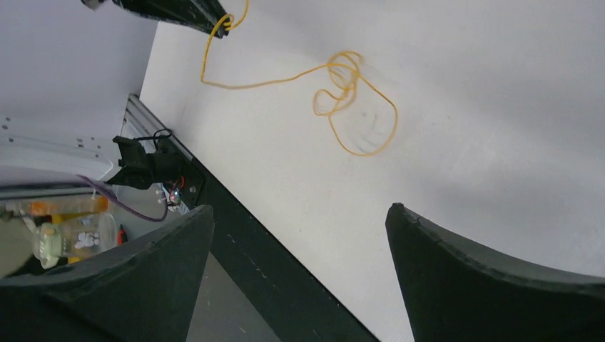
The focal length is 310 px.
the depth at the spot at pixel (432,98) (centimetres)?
It's about 33.8 cm away.

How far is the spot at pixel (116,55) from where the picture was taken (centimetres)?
The spot at pixel (116,55) sits about 74.6 cm away.

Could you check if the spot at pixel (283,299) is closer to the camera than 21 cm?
No.

